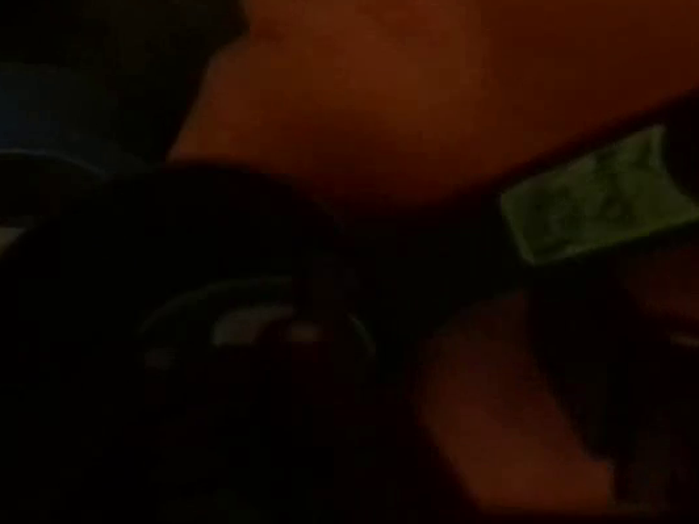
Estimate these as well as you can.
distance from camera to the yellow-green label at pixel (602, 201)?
148 millimetres
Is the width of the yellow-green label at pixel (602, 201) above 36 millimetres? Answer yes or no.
no
